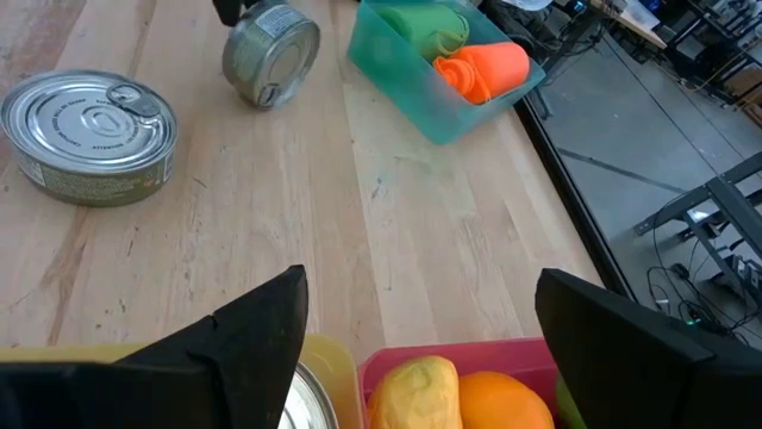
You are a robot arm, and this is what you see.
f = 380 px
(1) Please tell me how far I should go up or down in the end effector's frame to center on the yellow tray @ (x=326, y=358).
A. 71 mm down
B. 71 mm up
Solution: A
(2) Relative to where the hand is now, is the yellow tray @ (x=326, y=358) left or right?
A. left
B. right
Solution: A
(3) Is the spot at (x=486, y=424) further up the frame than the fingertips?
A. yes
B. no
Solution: B
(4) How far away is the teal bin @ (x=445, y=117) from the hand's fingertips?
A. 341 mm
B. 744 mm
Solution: A
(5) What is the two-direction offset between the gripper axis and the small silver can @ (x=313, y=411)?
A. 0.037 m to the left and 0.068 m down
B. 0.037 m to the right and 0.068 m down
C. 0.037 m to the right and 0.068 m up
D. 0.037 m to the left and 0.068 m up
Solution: A
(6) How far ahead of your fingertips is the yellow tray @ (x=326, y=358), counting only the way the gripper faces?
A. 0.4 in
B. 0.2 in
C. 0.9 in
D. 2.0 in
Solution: D
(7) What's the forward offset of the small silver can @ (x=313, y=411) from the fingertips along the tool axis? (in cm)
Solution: 1.6 cm.
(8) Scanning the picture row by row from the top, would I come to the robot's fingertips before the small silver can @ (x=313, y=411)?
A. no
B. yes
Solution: B
